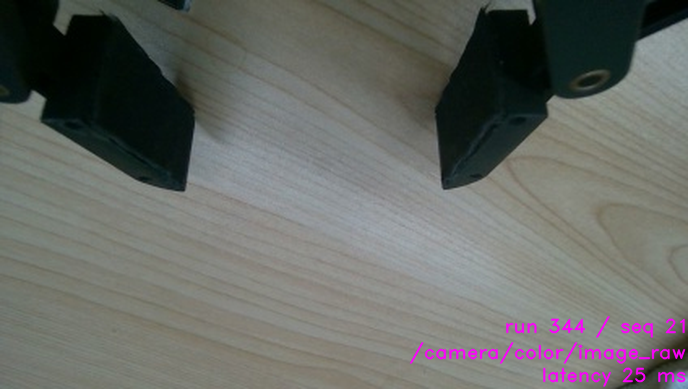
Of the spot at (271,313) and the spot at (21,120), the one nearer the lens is the spot at (21,120).
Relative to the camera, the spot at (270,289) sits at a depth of 0.140 metres.
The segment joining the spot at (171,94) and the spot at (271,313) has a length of 0.098 metres.
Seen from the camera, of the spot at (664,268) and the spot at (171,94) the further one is the spot at (664,268).
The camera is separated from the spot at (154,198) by 0.119 metres.
